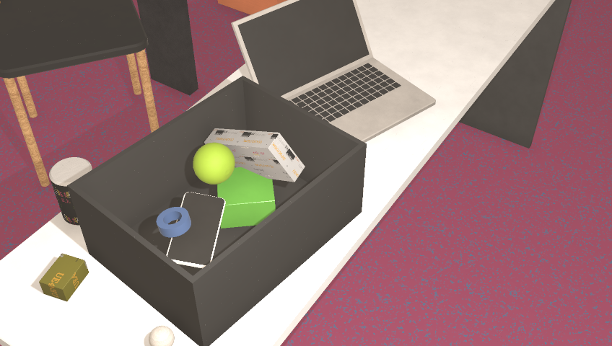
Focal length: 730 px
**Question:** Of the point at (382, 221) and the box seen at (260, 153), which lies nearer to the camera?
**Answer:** box seen at (260, 153)

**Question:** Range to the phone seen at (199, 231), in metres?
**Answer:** 1.23

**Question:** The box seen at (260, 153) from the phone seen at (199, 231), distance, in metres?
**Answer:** 0.17

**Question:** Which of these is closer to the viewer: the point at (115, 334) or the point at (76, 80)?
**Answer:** point at (115, 334)

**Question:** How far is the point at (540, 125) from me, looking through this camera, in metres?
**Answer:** 2.59

